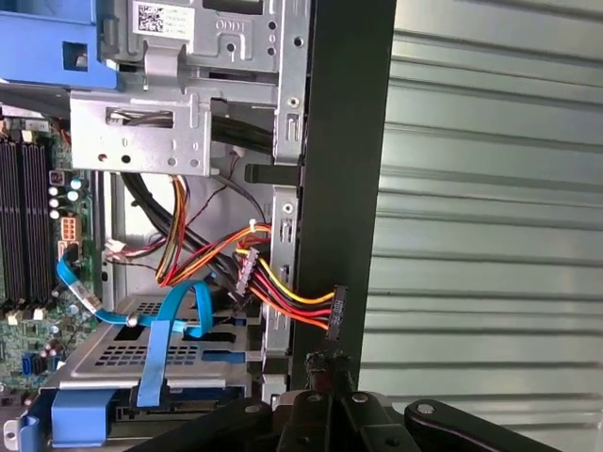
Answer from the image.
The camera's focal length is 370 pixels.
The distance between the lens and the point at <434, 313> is 383 mm.
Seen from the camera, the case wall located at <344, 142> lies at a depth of 167 mm.
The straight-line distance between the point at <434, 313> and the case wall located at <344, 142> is 276 mm.
